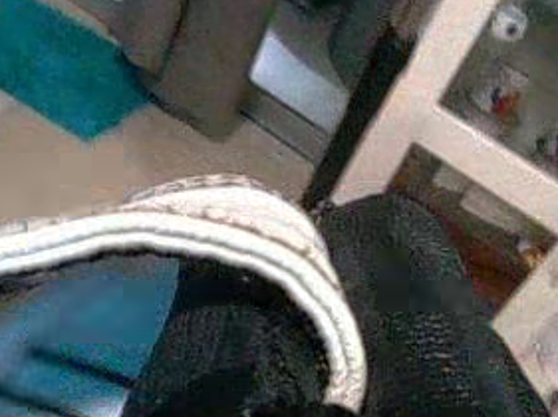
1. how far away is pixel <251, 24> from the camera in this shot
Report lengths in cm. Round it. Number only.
135
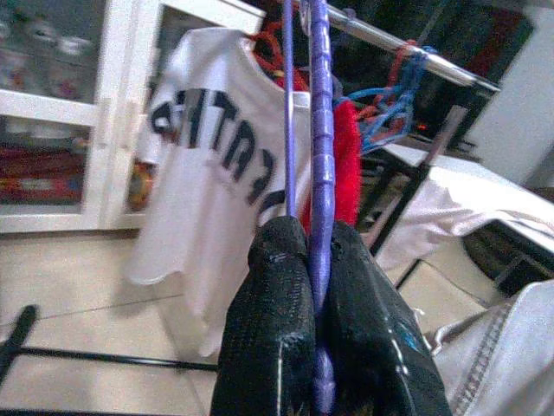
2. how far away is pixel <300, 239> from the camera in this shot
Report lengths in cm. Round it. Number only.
8
